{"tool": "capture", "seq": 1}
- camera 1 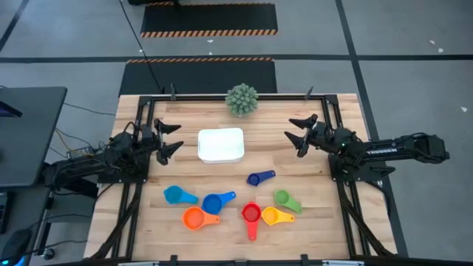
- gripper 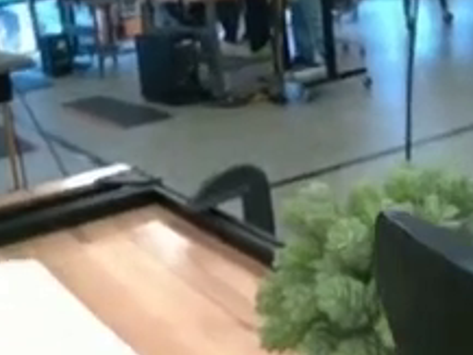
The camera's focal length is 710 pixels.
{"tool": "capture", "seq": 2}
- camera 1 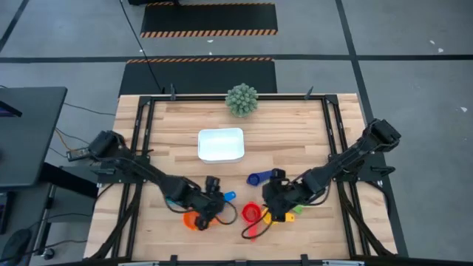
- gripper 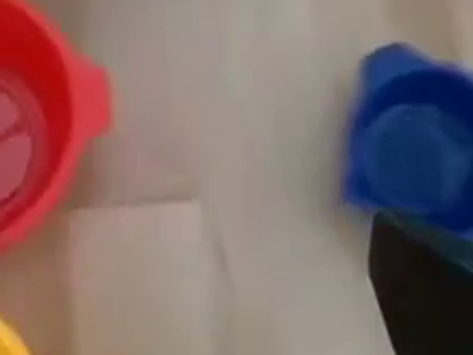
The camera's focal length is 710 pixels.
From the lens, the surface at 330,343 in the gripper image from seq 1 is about 14 in away.
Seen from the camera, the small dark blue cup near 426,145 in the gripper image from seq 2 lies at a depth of 9 in.
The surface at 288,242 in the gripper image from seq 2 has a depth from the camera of 9 in.
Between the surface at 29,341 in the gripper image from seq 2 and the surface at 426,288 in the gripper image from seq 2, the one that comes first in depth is the surface at 426,288 in the gripper image from seq 2.
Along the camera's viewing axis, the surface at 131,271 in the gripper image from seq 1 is 25 in out.
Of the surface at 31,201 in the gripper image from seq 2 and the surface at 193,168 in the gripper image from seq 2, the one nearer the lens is the surface at 31,201 in the gripper image from seq 2.
